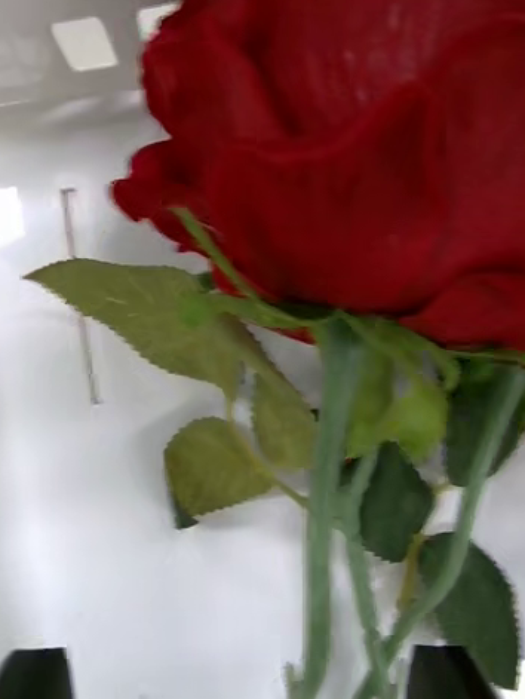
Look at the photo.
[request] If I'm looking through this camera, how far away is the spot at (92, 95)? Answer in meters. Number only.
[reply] 0.193
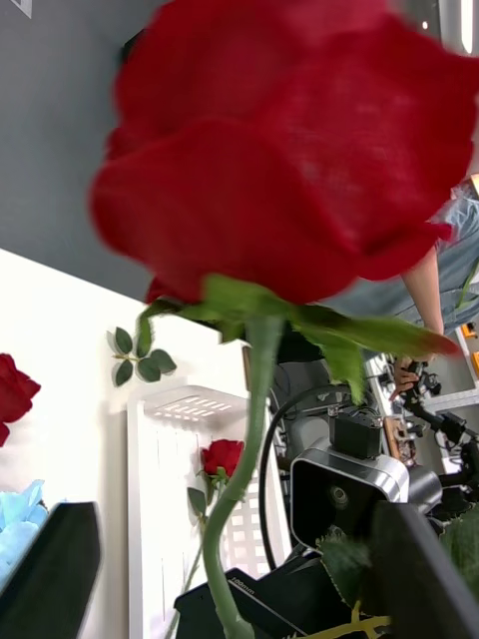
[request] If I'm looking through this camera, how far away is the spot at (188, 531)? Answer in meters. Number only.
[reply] 0.606
